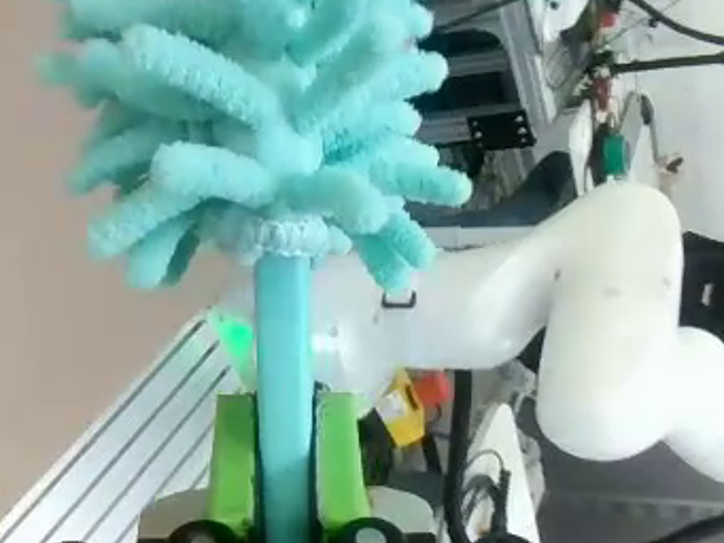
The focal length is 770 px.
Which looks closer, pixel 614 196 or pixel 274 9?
pixel 274 9

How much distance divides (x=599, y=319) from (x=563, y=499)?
2760 mm

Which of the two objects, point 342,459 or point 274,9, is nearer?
point 274,9

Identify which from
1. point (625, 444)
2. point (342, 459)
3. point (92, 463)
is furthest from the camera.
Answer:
point (625, 444)

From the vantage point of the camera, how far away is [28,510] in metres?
0.38

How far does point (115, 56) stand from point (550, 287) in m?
0.58

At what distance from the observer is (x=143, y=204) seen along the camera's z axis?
0.376ft

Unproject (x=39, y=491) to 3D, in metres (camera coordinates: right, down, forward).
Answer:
(-0.174, 0.122, 0.384)

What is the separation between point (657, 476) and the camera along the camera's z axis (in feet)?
9.95

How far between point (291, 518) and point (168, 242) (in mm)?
55

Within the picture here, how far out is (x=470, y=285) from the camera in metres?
0.67

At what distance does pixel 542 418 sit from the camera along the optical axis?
0.61 m

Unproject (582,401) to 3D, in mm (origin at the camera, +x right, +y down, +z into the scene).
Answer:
(174, 102, 583)

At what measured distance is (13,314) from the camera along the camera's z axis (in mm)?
372

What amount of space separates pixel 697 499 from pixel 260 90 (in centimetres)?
322.9

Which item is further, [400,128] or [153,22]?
[400,128]

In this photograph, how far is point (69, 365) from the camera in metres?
0.40

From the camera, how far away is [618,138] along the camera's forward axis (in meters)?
1.80

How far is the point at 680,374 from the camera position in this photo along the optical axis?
621mm

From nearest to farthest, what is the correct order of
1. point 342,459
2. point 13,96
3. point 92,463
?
1. point 342,459
2. point 13,96
3. point 92,463

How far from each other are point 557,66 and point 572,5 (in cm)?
16.9

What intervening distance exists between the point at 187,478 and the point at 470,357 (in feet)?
0.98

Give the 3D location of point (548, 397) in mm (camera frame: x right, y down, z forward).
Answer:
(151, 101, 604)
